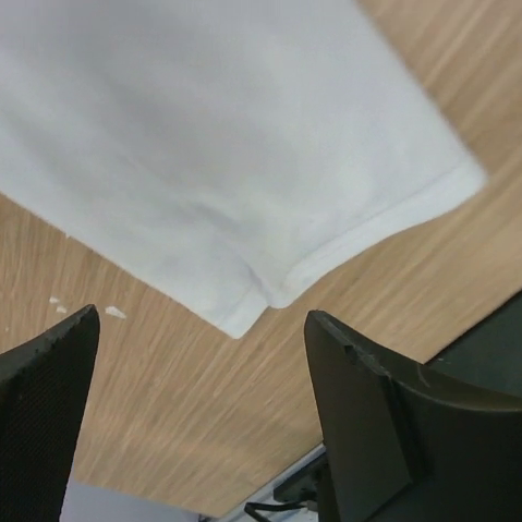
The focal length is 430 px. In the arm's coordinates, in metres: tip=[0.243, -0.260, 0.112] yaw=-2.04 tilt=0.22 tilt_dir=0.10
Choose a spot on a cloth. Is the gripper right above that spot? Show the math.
Cloth: pixel (229, 146)
Where the gripper would land: (229, 177)
Error right in the picture ≈ 0.000 m
Error up in the picture ≈ 0.018 m
Picture right, in the arm's axes = (cos(yaw), sin(yaw)) = (cos(-2.04), sin(-2.04)) = (-0.452, -0.892)
Picture up, in the arm's axes = (-sin(yaw), cos(yaw)) = (0.892, -0.452)
Move = error right × picture right + error up × picture up = 0.000 × (-0.452, -0.892) + 0.018 × (0.892, -0.452) = (0.016, -0.008) m
Goal = tip + move = (0.243, -0.260) + (0.016, -0.008) = (0.259, -0.268) m
Distance to move = √(0.016² + (-0.008)²) = 0.018 m
Lined up (within 0.02 m)? 0.018 < 0.02, so yes
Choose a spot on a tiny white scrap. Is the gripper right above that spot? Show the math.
Tiny white scrap: pixel (110, 310)
Where the gripper would land: (229, 177)
Error right in the picture ≈ -0.083 m
Error up in the picture ≈ -0.114 m
Picture right, in the arm's axes = (cos(yaw), sin(yaw)) = (cos(-2.04), sin(-2.04)) = (-0.452, -0.892)
Picture up, in the arm's axes = (-sin(yaw), cos(yaw)) = (0.892, -0.452)
Move = error right × picture right + error up × picture up = -0.083 × (-0.452, -0.892) + (-0.114) × (0.892, -0.452) = (-0.064, 0.126) m
Goal = tip + move = (0.243, -0.260) + (-0.064, 0.126) = (0.179, -0.134) m
Distance to move = √((-0.064)² + 0.126²) = 0.141 m
Lined up (within 0.02 m)? 0.141 ≥ 0.02, so no
